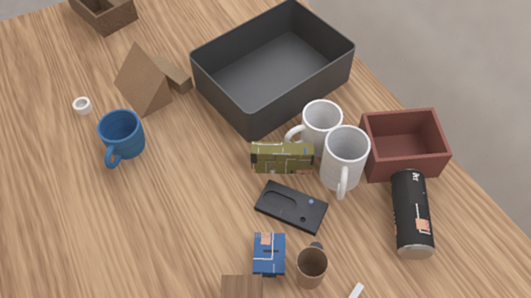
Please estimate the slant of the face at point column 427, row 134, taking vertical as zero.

0°

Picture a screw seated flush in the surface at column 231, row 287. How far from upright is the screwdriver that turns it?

0°

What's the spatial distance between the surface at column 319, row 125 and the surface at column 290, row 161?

0.12 metres

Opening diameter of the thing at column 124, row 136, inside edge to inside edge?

0.06 metres

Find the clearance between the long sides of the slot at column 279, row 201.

0.03 metres

